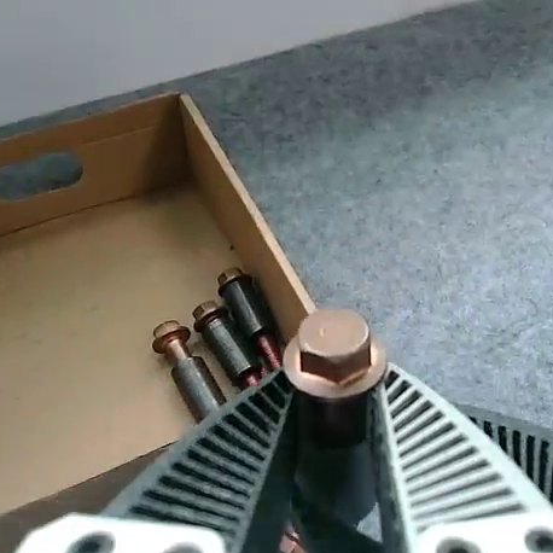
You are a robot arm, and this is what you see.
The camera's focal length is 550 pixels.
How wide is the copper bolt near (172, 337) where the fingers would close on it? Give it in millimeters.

The copper bolt near (172, 337): about 16 mm.

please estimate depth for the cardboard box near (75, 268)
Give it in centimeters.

About 31.3 cm.

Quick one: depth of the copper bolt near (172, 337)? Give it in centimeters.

Its depth is about 28.2 cm.

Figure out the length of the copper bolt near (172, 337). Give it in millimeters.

It measures roughly 23 mm.

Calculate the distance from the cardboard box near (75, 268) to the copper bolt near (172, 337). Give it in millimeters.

Estimated: 80 mm.

